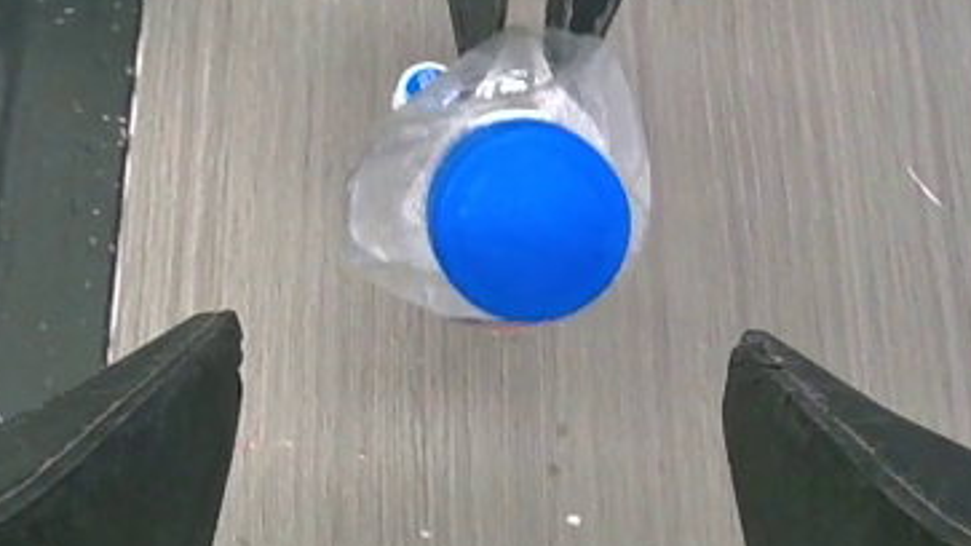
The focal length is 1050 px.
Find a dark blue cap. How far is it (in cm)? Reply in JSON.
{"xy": [530, 220], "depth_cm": 15.2}
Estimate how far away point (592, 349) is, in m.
0.455
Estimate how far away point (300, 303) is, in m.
0.435
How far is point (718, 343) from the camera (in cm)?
46.8
